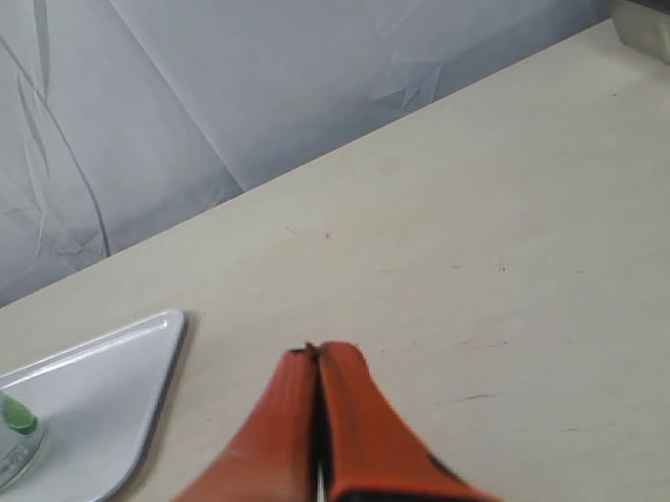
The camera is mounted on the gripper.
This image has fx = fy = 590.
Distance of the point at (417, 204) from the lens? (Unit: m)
around 0.51m

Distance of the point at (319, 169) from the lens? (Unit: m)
around 0.66m

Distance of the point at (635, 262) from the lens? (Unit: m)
around 0.36m

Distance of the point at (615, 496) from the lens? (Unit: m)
around 0.27m

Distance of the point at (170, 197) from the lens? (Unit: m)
around 0.77m

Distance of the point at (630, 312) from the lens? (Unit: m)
around 0.33m

